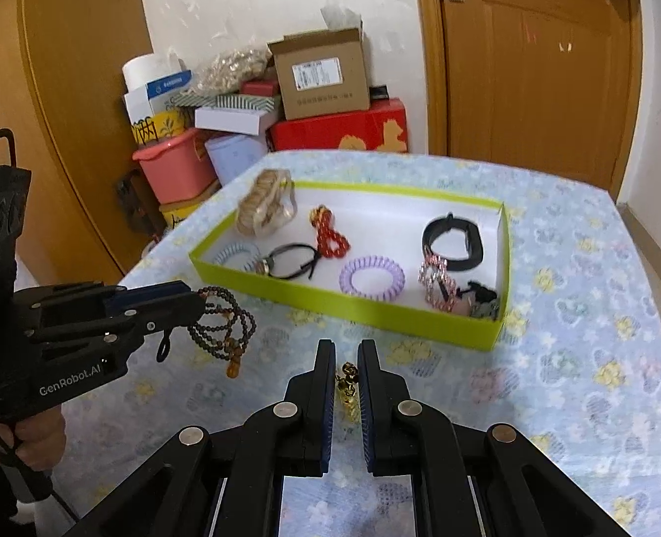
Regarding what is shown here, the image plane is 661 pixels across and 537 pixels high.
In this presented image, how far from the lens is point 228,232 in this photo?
322 mm

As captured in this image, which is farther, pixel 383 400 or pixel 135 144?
pixel 135 144

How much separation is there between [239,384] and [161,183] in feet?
2.836

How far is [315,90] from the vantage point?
0.746 metres

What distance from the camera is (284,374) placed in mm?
204

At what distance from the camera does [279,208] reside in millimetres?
337

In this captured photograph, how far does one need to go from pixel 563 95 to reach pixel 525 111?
6.80 inches

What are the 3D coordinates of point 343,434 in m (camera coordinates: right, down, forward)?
(0.007, 0.101, 0.166)

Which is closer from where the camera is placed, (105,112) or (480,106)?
(105,112)

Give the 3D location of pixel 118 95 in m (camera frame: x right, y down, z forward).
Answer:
(-0.686, -0.552, 0.678)

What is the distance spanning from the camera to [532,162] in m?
0.888

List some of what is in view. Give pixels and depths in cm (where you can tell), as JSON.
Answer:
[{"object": "gold chain bracelet", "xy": [347, 389]}, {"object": "dark bead necklace", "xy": [223, 322]}, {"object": "floral tablecloth", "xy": [593, 337], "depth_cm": 16.7}]

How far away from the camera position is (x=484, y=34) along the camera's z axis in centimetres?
62.7

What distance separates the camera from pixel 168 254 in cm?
35.1

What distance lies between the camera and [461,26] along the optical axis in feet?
2.065

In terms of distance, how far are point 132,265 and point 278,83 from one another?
27.92 inches

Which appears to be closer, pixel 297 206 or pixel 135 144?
pixel 297 206

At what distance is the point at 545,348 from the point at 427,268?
4.60 inches
